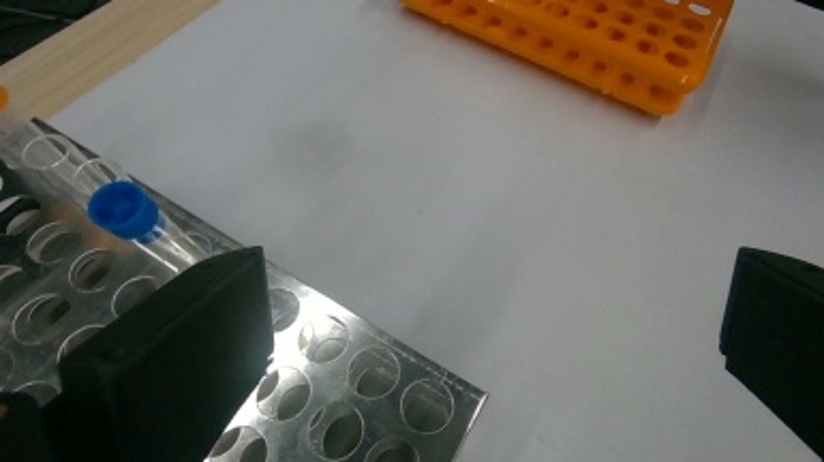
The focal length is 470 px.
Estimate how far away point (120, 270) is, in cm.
18.4
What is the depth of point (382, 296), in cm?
26.5
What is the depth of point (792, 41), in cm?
40.7
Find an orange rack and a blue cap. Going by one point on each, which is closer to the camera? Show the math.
Orange rack: pixel (621, 31), depth ≈ 32.6 cm
Blue cap: pixel (125, 212), depth ≈ 14.3 cm
Compare the depths: 14.3 < 32.6
Closer to the camera: blue cap
